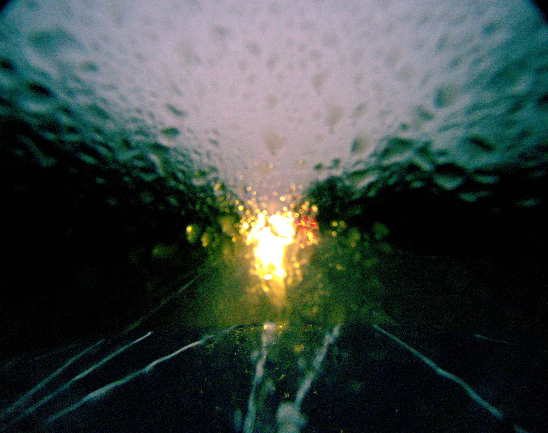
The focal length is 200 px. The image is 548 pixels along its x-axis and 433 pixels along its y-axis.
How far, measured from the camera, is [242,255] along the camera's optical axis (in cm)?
942

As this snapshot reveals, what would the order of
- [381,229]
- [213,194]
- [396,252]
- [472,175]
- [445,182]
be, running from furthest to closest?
[213,194] → [381,229] → [445,182] → [472,175] → [396,252]

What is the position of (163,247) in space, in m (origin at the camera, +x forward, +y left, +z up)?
(14.35, 7.92, -2.23)

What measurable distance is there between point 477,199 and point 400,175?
14211 mm

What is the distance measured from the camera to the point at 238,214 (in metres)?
41.3

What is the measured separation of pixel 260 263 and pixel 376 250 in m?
5.89

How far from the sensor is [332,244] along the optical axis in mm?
12615

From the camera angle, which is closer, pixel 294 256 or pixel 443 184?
pixel 294 256

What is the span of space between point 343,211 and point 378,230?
10682mm

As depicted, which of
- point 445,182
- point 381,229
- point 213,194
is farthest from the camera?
point 213,194

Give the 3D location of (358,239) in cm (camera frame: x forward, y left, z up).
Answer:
(1573, -649, -176)

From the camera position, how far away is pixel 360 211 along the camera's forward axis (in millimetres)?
23922

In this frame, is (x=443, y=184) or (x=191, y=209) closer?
(x=443, y=184)

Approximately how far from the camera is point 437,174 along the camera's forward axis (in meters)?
14.1

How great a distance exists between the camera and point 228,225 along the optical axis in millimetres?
31299

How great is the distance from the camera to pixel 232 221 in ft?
109

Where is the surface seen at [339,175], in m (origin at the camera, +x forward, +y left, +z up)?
(44.89, -14.28, 9.01)

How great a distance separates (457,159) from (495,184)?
962cm

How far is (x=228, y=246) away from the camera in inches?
529

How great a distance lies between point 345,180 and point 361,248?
101 feet

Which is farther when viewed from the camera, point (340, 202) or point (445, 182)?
point (340, 202)

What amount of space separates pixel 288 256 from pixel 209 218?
16185 mm

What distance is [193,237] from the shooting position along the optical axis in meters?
19.4
